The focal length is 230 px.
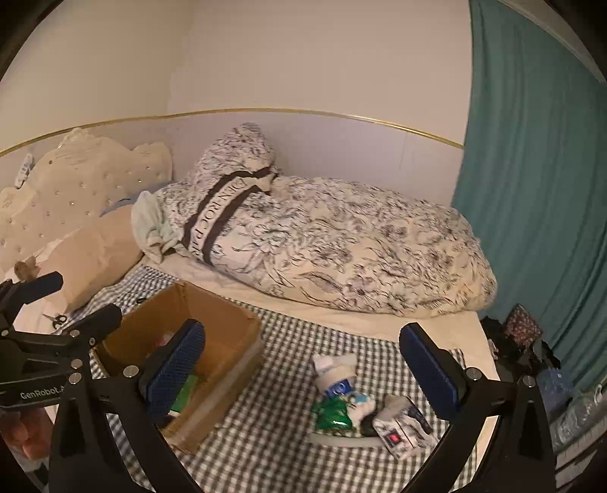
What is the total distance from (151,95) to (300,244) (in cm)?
170.8

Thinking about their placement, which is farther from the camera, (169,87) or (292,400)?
(169,87)

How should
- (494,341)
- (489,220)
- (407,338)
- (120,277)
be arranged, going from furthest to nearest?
(494,341) → (489,220) → (120,277) → (407,338)

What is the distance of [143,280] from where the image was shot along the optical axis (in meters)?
0.646

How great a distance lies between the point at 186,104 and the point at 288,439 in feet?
6.342

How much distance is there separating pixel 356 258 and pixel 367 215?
0.214 m

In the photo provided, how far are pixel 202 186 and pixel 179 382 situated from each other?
2.613 feet

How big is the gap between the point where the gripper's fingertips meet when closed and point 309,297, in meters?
0.522

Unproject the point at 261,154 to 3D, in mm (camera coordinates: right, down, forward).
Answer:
(-184, -442, 951)

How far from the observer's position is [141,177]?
1.283 metres

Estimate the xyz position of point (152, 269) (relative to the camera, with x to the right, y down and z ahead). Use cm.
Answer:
(-53.5, 5.0, 71.0)

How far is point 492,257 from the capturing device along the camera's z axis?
1.141m

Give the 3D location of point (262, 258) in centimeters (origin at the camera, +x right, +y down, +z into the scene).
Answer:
(-11.2, 0.9, 64.8)

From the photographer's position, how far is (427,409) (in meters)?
0.371

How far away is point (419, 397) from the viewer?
0.402 metres

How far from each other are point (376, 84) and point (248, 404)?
1.396 m

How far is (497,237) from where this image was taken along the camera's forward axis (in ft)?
3.546

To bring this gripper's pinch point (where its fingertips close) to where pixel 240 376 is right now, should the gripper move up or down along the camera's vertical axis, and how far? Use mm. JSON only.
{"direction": "down", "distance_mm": 178}

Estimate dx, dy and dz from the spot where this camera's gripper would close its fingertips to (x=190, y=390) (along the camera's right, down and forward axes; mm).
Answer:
(-193, 194, 188)

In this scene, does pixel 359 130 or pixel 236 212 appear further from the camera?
pixel 359 130

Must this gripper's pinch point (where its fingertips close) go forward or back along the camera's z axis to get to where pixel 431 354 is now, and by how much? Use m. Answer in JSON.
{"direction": "back", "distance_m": 0.053}

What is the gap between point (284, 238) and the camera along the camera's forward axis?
0.670m

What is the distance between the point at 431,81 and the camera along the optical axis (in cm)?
82.6

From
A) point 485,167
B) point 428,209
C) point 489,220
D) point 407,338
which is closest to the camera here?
point 407,338

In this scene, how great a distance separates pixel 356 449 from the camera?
309mm

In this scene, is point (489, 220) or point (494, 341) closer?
point (489, 220)

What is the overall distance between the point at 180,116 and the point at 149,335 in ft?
5.433
